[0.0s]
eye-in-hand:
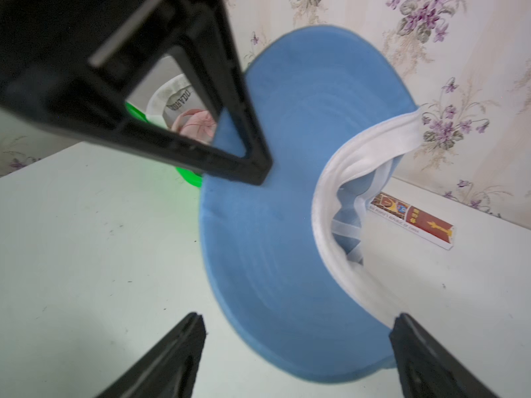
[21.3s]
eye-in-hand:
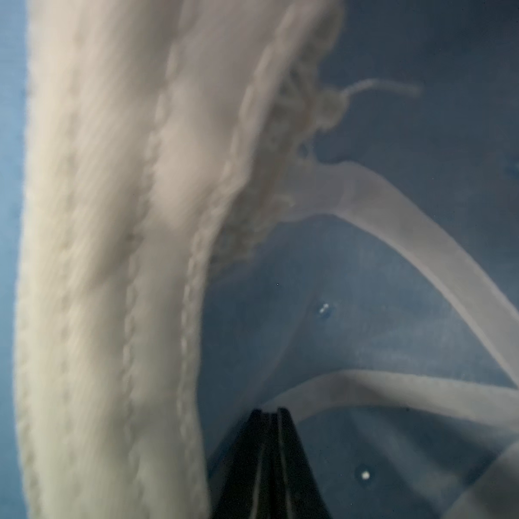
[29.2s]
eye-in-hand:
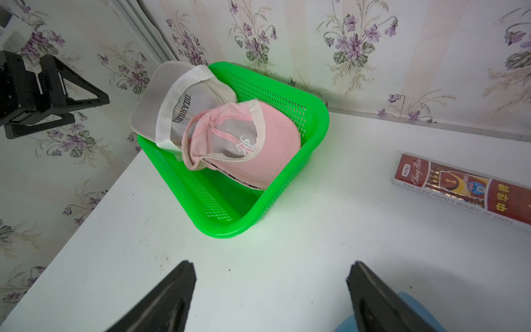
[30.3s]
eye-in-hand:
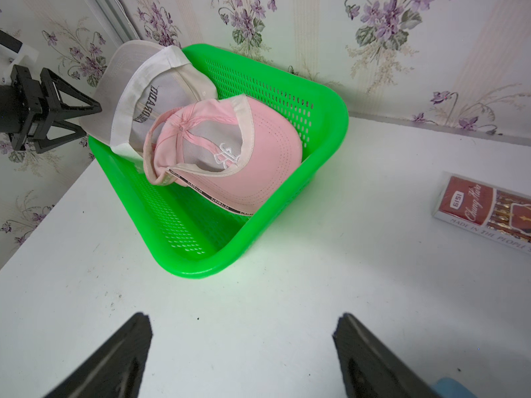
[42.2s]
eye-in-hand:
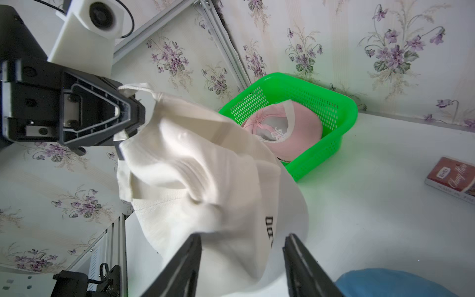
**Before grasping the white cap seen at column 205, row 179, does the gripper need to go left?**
yes

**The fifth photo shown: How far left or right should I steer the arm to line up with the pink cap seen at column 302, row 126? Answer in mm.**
right: 164 millimeters

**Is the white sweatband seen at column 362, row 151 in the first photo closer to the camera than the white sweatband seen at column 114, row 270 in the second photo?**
no

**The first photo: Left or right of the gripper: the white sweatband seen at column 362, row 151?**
right

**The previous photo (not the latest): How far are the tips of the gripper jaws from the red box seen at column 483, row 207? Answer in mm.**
approx. 295 millimeters

